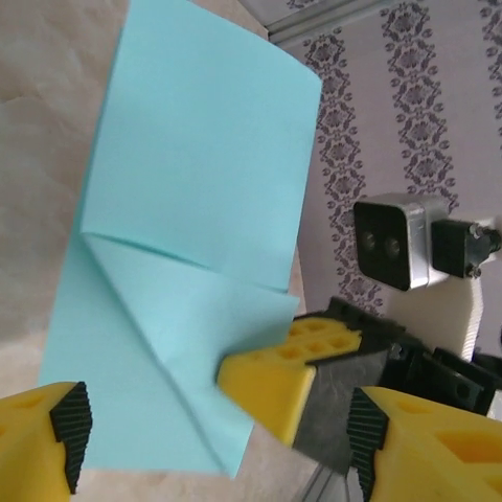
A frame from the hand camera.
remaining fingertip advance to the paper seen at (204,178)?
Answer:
Roughly 9.3 cm.
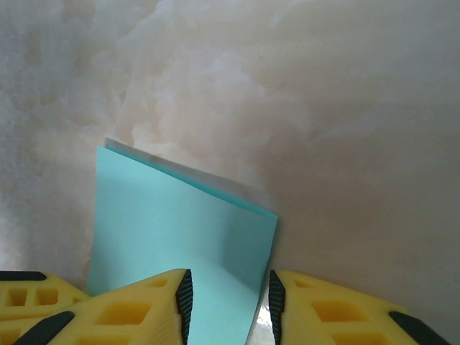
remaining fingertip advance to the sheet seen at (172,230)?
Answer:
Roughly 2.7 cm.
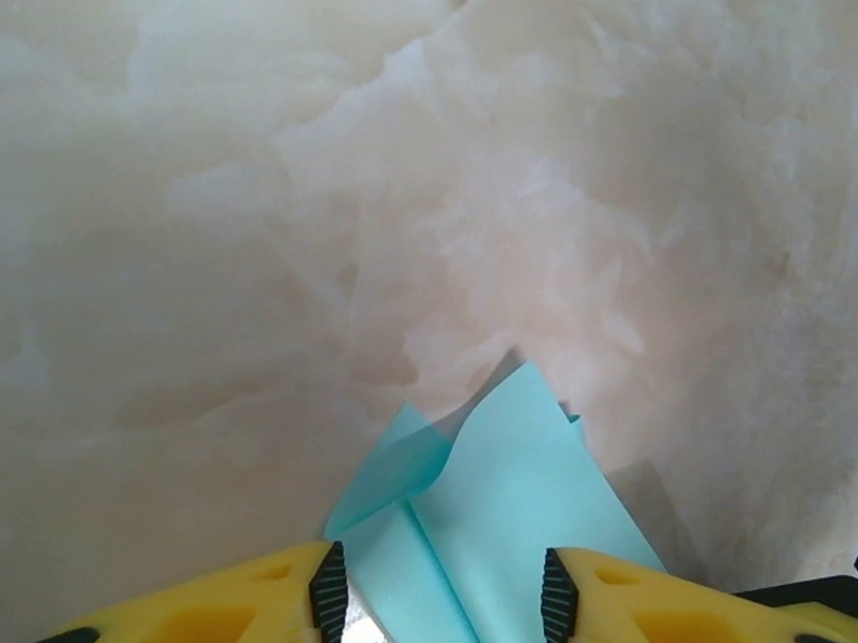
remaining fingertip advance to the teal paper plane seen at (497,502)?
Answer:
Roughly 2.6 cm.
